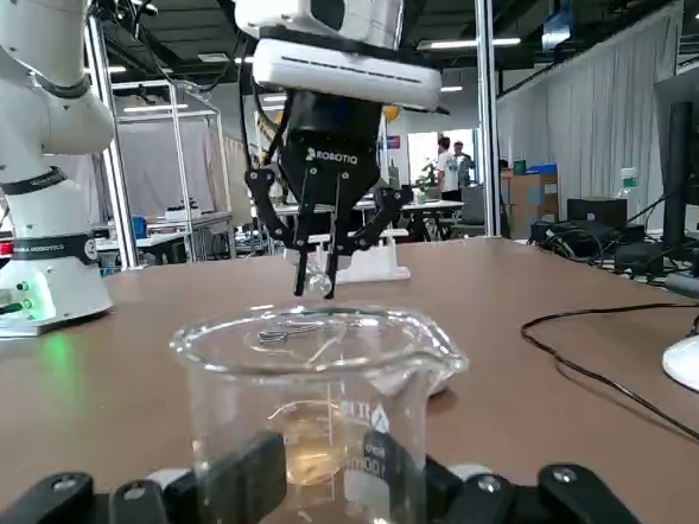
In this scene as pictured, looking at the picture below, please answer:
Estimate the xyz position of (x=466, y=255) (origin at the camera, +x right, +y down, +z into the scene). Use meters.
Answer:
(0.297, -0.017, 1.157)

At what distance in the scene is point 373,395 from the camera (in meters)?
0.119

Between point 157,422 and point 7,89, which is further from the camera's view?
point 7,89

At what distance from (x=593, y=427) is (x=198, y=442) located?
0.330 m

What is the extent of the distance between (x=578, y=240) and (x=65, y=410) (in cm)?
104.3

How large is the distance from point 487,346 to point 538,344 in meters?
0.057

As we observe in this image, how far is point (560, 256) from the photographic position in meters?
1.084

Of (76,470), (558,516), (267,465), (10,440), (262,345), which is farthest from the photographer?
(10,440)

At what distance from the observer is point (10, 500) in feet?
1.041

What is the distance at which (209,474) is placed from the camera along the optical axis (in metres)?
0.112

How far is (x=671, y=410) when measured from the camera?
0.360 m

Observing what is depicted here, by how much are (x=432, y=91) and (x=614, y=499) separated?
25.1 centimetres

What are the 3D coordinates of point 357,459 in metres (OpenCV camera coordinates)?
(0.002, 0.052, 0.119)

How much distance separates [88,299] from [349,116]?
2.246 feet

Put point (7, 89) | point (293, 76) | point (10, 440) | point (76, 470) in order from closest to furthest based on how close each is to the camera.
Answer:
point (293, 76), point (76, 470), point (10, 440), point (7, 89)

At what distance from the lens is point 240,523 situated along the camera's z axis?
0.084 m

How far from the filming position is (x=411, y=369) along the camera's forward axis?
0.120 m

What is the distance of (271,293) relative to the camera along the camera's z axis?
3.009 ft

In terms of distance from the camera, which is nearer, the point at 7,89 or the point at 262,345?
the point at 262,345

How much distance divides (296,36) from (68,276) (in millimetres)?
685

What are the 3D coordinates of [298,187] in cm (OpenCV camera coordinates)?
(-3.7, -5.4, 33.8)

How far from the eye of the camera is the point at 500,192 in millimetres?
1453

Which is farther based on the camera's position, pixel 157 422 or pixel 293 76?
pixel 157 422
